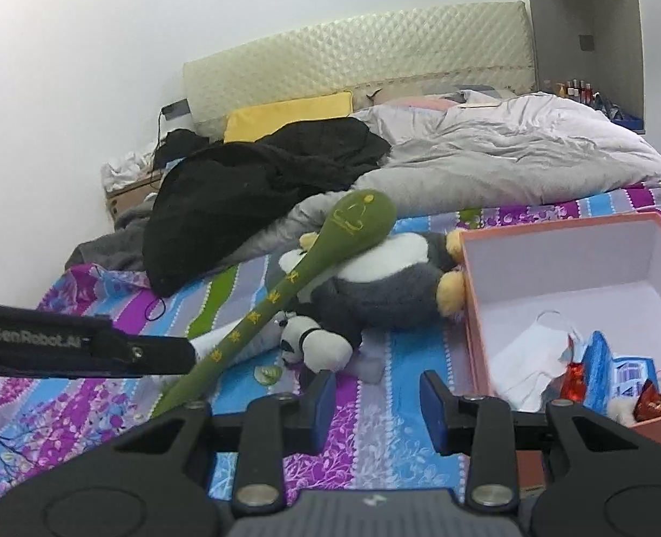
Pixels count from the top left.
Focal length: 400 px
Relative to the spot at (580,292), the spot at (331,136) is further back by 23.0 in.
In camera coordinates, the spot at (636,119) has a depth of 55.8 in.
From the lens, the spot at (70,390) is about 23.1 in away.
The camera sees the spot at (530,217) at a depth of 26.4 in.
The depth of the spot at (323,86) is 73.7 in.
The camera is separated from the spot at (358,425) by 16.5 in.
